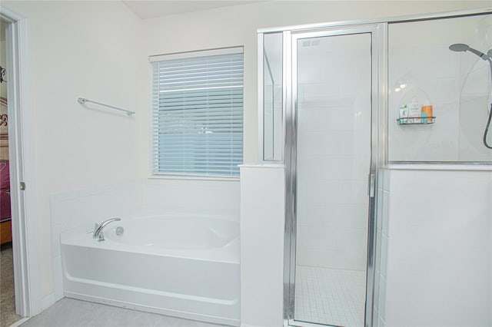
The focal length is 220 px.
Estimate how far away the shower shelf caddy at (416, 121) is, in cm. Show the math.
Endpoints: (396, 121), (435, 120)
Real size ≈ 28.9 cm
Size in the image = sqrt((435 - 396)^2 + (121 - 120)^2) = 39 px
Distance from the camera = focal length * real size / size in the image = 220 * 28.9 / 39 = 163.0 cm
